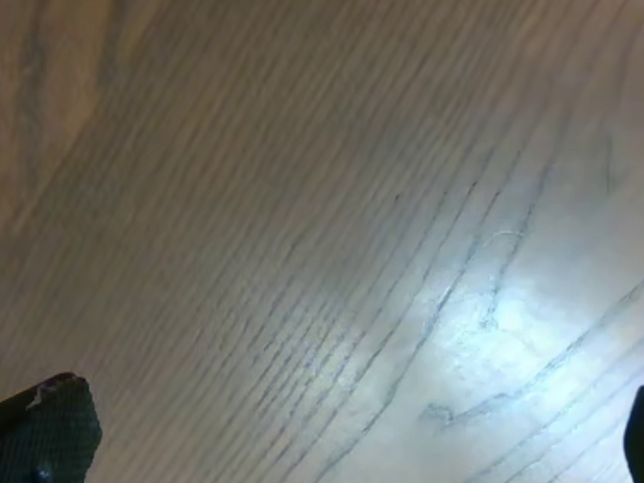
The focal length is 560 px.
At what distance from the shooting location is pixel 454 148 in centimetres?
20.6

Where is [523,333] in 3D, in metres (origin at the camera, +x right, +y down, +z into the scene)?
(0.086, 0.039, 0.234)

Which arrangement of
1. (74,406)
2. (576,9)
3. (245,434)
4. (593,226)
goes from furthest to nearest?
(245,434) > (593,226) > (576,9) > (74,406)

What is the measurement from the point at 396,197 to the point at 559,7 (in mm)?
89

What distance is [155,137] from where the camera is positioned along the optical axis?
0.200 meters

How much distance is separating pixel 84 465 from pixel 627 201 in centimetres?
20.9

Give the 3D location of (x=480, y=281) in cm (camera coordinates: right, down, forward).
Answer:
(6.5, 1.6, 22.5)

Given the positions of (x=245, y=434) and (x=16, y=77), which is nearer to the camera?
(x=16, y=77)

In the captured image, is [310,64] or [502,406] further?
[502,406]

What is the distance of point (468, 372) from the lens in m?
0.239

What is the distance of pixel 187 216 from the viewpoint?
0.210 metres

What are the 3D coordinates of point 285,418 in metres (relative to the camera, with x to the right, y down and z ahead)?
(-0.015, 0.076, 0.243)

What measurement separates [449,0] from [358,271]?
0.345 ft

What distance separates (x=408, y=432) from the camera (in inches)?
9.79

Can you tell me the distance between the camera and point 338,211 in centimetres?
21.2

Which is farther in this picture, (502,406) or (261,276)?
(502,406)

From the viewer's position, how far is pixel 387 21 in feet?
0.622

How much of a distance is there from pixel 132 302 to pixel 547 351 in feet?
0.571

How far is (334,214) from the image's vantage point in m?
0.213

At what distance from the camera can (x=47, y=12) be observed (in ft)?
0.607

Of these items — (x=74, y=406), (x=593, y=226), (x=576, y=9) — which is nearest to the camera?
(x=74, y=406)
